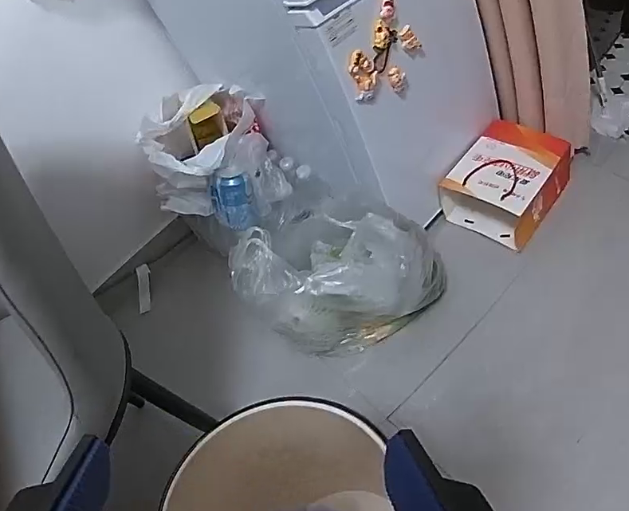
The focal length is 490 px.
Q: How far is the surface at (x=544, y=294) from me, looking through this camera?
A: roughly 88.3 cm
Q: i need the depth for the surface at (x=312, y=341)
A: roughly 92.6 cm
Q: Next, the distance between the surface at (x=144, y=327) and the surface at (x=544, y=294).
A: roughly 93.8 cm
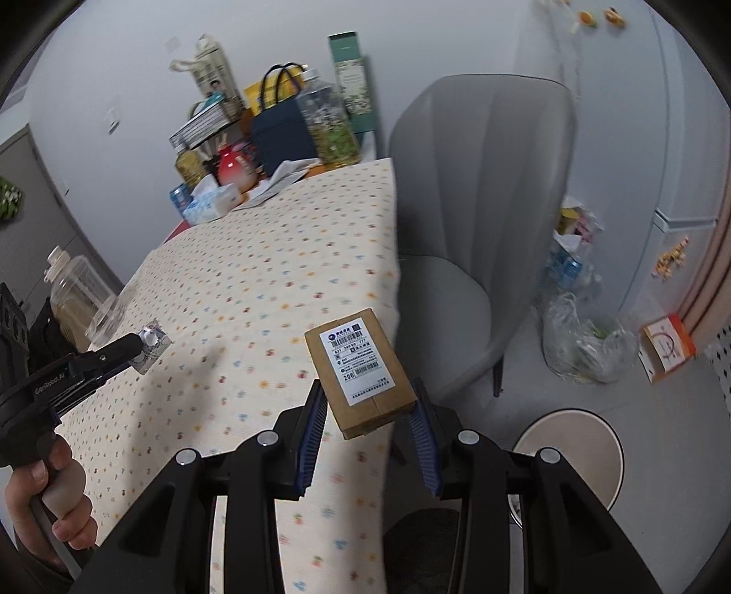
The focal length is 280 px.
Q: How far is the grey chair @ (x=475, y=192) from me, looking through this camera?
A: roughly 51.3 cm
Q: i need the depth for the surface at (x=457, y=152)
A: roughly 49.9 cm
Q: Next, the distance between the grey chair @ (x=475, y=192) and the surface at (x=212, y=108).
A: roughly 82.1 cm
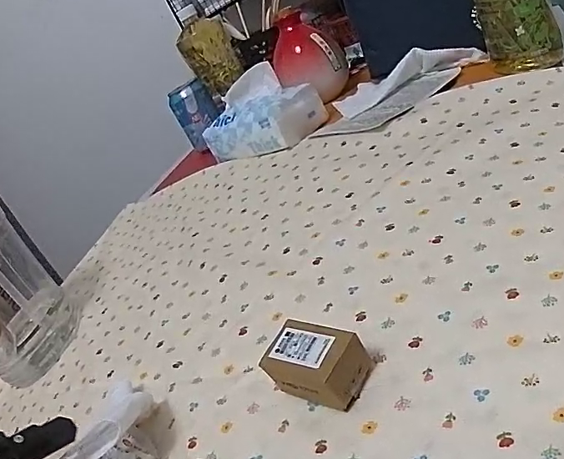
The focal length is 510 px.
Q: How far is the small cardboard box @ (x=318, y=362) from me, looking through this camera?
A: roughly 23.6 cm
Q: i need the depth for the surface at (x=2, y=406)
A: roughly 48.8 cm
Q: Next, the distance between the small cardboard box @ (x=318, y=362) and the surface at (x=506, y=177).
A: roughly 20.0 cm
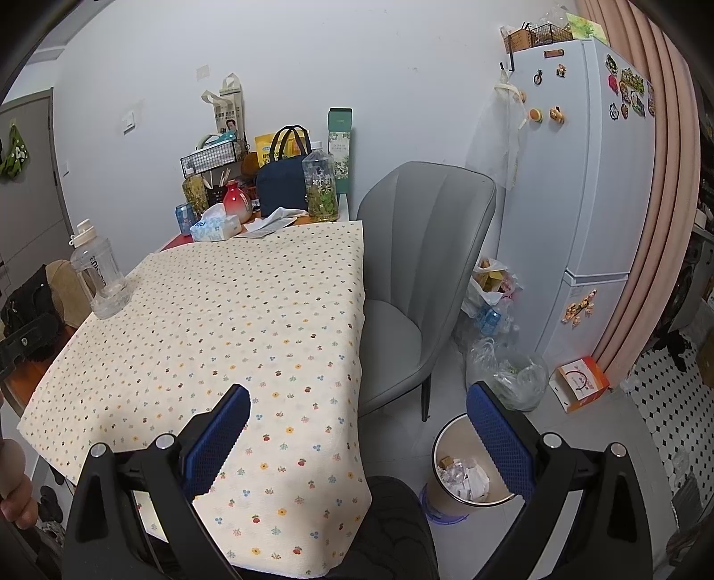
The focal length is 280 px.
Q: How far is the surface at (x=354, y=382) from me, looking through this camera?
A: roughly 32.6 cm
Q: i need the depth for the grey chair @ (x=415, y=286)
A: roughly 79.7 cm
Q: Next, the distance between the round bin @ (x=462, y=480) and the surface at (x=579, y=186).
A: roughly 96.0 cm
